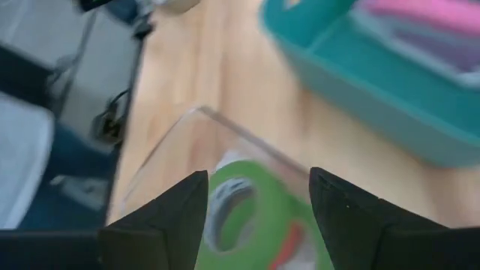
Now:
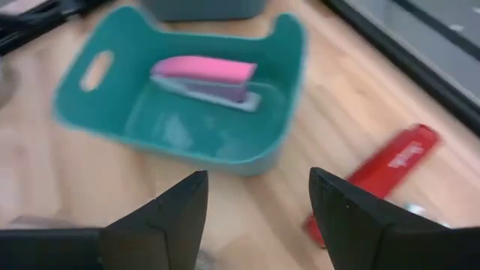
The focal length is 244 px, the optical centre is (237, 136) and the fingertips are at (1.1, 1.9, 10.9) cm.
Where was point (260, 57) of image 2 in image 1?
out of view
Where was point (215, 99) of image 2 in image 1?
[425, 59]
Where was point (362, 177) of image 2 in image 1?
out of view
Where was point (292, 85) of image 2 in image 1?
out of view
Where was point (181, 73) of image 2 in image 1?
[407, 12]
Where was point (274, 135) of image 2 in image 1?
out of view
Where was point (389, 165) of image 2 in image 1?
out of view
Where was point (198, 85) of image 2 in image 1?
[415, 33]
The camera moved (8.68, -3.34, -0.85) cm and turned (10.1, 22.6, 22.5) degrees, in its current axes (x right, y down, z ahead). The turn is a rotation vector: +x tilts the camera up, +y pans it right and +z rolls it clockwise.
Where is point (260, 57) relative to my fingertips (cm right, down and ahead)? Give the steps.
In image 1: out of view, so can't triangulate
Depth ≈ 33.9 cm
Right of the camera = (x − centre x) × depth ÷ focal length = (260 − 237) × 33.9 ÷ 244 = 3.2 cm
Down from the camera = (y − centre y) × depth ÷ focal length = (57 − 136) × 33.9 ÷ 244 = -11.0 cm
From the fingertips = (right, down, depth) − fingertips = (3.2, -11.0, 33.9) − (1.1, 1.9, 10.9) = (2.1, -12.9, 23.0) cm
Between the fingers? no
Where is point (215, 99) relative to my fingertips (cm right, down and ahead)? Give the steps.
In image 1: (425, 59)
Lens distortion: small
Corrected for the turn = (425, 59) rotated by (-10.1, -22.6, -22.5) degrees = (274, 76)
Parallax in x = 274 − 215 = 59 px
Pixels from centre = 274 − 237 = 37 px
Depth = (focal length × move right − pixels from centre × move ahead) ÷ parallax = (244 × 8.68 − 37 × (-0.85)) ÷ 59 = (2117.92 − (-31.45)) ÷ 59 = 2149.37 ÷ 59 = 36.4 cm
Right of the camera = (x − centre x) × depth ÷ focal length = (215 − 237) × 36.4 ÷ 244 = -3.3 cm
Down from the camera = (y − centre y) × depth ÷ focal length = (99 − 136) × 36.4 ÷ 244 = -5.5 cm
From the fingertips = (right, down, depth) − fingertips = (-3.3, -5.5, 36.4) − (1.1, 1.9, 10.9) = (-4.4, -7.4, 25.5) cm
Between the fingers? no
